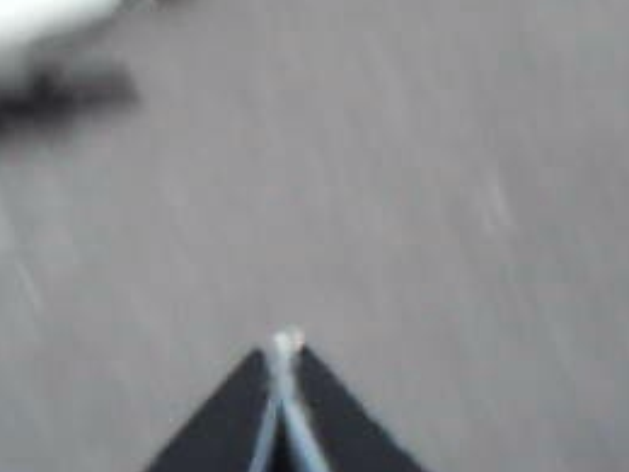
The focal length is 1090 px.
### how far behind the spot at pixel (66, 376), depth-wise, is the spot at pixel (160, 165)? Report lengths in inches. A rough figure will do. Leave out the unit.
5

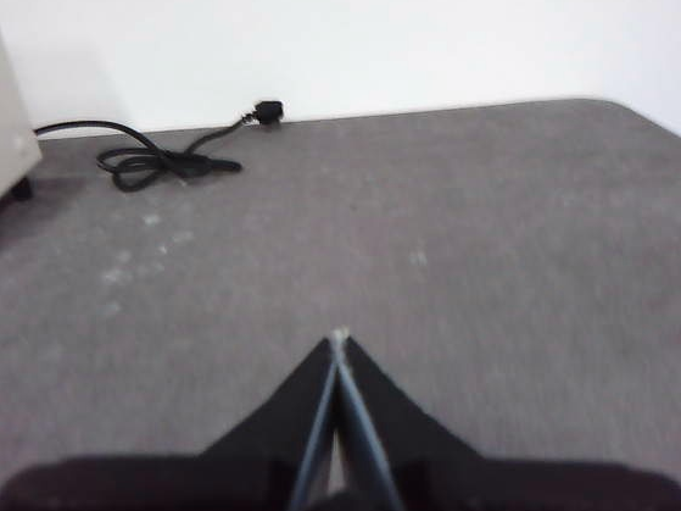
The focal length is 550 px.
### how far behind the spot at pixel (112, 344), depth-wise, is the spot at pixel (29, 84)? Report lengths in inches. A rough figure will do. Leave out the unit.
14

